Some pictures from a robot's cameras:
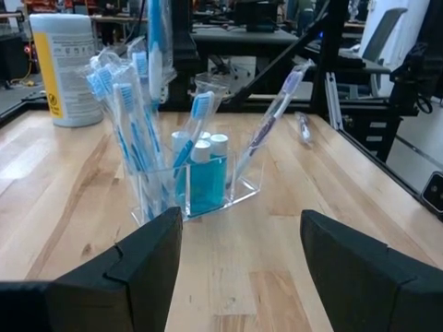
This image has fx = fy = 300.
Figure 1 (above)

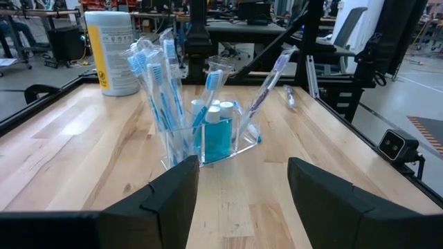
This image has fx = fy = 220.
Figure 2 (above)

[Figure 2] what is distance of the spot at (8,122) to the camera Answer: 0.478 m.
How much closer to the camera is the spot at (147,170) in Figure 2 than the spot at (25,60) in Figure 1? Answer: 3.216 m.
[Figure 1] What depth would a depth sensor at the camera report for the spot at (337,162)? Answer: 0.546 m.
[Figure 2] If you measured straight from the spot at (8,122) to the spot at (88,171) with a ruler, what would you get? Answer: 0.281 m.
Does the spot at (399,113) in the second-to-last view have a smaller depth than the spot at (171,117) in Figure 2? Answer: No.
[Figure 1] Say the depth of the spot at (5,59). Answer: 3.386 m.
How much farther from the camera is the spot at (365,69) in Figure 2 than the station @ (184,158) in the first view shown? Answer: 0.486 m.
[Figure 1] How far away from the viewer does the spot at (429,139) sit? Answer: 2.591 m.
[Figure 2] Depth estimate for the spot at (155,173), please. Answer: 0.366 m.
